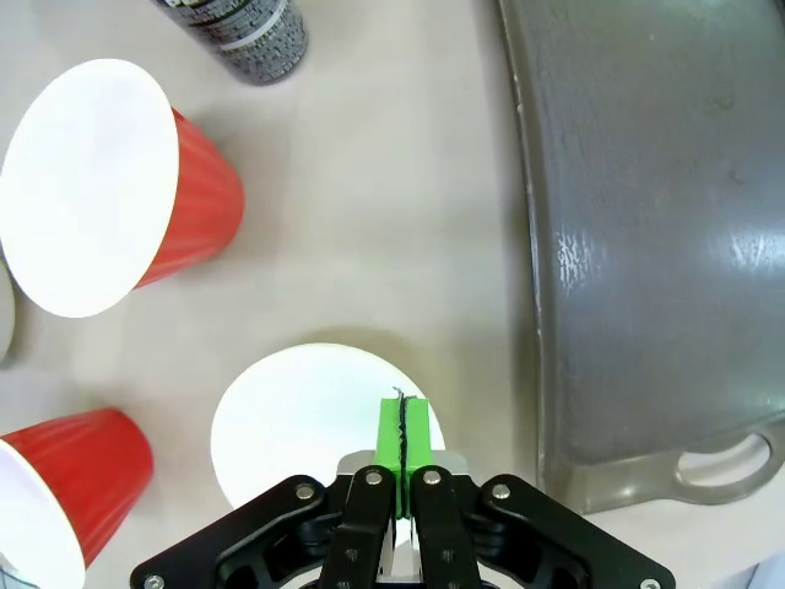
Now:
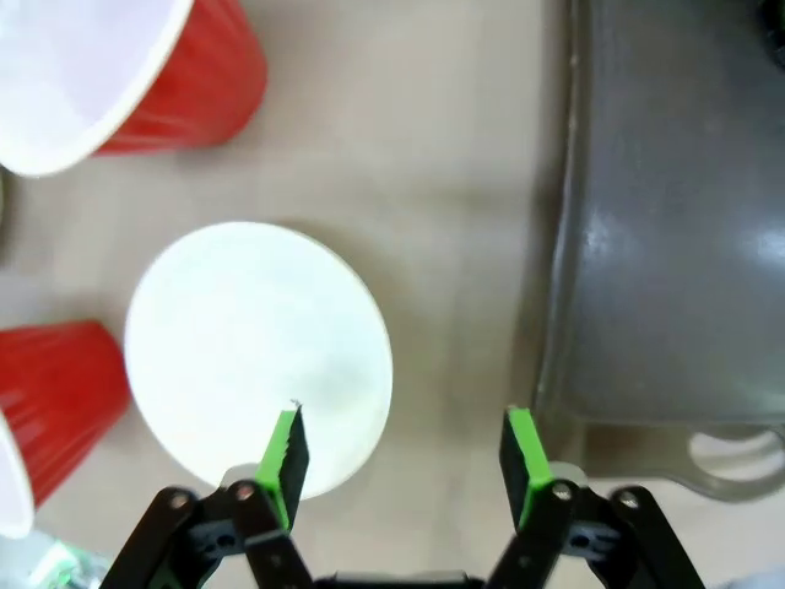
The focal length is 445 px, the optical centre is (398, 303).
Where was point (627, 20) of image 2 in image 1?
[555, 106]
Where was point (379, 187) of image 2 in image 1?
[349, 286]
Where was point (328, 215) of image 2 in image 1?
[309, 313]
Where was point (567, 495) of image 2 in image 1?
on the gripper
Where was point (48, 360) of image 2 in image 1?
[83, 449]
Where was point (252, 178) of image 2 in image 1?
[241, 285]
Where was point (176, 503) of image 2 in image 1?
on the gripper
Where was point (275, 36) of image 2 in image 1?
[248, 156]
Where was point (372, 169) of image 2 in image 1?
[342, 272]
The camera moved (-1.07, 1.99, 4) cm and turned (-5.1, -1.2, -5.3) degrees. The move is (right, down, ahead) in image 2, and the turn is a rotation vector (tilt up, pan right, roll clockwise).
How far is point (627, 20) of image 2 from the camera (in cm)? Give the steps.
Match in image 1: (555, 106)
Lens distortion: too large to triangulate
Depth ~ 16.6 cm
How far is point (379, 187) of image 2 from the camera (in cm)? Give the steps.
Match in image 1: (349, 286)
Lens distortion: small
Corrected for the turn = (349, 286) rotated by (5.1, 1.2, 5.3) degrees = (362, 242)
Parallax in y = 242 - 187 = 55 px
Pixels from centre = 242 - 303 = -61 px
Depth = (focal length * move down - pixels from centre * move ahead) / parallax = (445 * 1.99 - (-61) * 4) / 55 = (885.55 - (-244)) / 55 = 1129.55 / 55 = 20.5 cm
